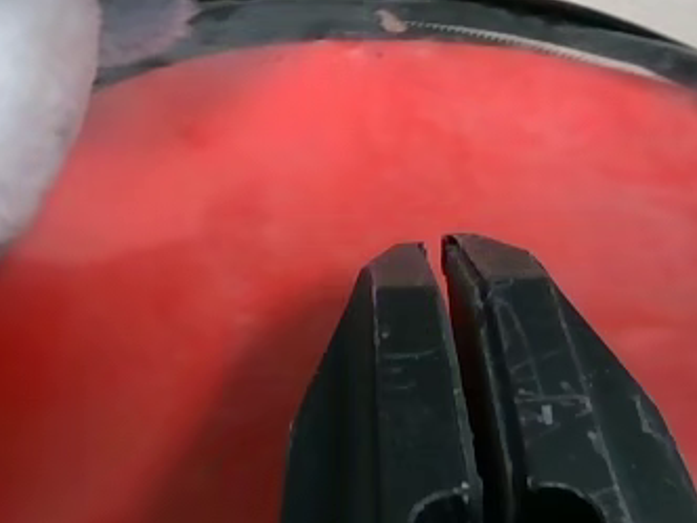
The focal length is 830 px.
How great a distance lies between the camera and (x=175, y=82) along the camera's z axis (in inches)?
5.89

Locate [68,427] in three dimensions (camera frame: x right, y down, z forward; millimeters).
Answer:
(-34, 20, 102)

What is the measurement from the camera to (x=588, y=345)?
0.074 meters

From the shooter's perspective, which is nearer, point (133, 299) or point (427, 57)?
point (133, 299)

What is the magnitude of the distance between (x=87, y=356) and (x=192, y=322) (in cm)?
1.4

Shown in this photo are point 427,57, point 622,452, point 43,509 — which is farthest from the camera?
point 427,57

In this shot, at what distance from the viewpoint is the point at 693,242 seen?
0.425 ft

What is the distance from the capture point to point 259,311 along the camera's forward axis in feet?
0.376

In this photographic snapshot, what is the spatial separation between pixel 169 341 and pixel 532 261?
50mm

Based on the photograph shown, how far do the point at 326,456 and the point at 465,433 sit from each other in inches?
0.43

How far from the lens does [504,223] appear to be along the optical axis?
12.9 centimetres

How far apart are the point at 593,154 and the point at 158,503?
0.297ft

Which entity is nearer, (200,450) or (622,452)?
(622,452)

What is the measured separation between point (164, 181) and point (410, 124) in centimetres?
4.4

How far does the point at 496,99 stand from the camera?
0.152m

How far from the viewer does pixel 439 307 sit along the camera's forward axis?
79 millimetres

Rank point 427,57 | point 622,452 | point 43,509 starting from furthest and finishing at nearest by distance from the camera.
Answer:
point 427,57 > point 43,509 > point 622,452

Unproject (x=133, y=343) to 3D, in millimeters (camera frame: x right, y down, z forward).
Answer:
(-28, 11, 110)

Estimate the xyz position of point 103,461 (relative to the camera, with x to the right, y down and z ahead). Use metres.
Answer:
(-0.029, 0.023, 0.100)

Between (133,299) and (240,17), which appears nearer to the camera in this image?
(133,299)

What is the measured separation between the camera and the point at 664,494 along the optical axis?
6.3 centimetres

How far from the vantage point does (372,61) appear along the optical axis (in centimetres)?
15.8
